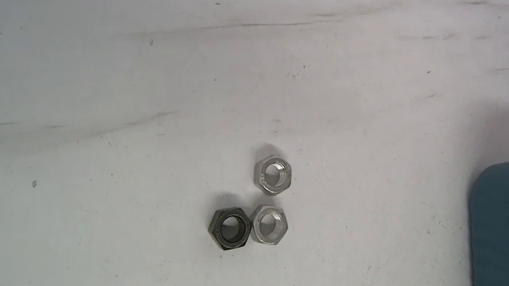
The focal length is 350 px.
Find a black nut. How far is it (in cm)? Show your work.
Location: (226, 213)
Edges: (218, 209), (242, 245)
Size in the image = √((242 - 218)² + (245 - 209)²) = 43 px
Physical size ≈ 2.6 cm
Distance from the camera = focal length × physical size / size in the image = 350 × 2.6 / 43 = 21.2 cm
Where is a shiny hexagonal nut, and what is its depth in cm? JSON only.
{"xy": [271, 169], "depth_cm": 24.9}
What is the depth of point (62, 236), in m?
0.191
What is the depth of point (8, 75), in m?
0.186
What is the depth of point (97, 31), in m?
0.207
